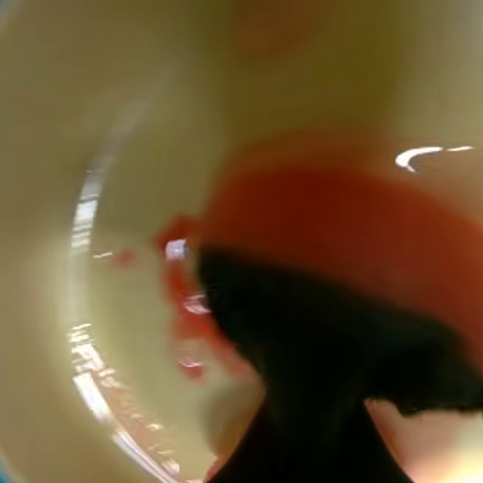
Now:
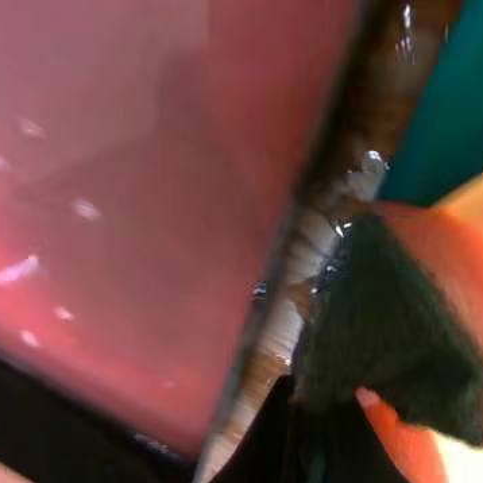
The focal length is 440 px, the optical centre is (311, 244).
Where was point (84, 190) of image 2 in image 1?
out of view
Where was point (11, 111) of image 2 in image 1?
out of view
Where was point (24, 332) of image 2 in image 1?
out of view
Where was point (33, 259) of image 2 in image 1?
out of view
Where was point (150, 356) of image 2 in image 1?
out of view
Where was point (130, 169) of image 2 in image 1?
out of view
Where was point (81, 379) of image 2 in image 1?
out of view
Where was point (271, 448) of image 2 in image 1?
on the gripper
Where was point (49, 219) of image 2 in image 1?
out of view
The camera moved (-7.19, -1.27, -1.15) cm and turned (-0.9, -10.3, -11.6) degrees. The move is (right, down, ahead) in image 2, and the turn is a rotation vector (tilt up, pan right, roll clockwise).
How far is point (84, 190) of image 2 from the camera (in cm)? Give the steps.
Same point in image 1: out of view, so can't triangulate
Depth ~ 14.3 cm
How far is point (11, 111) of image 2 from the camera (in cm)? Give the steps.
Same point in image 1: out of view, so can't triangulate
Depth ~ 13.8 cm
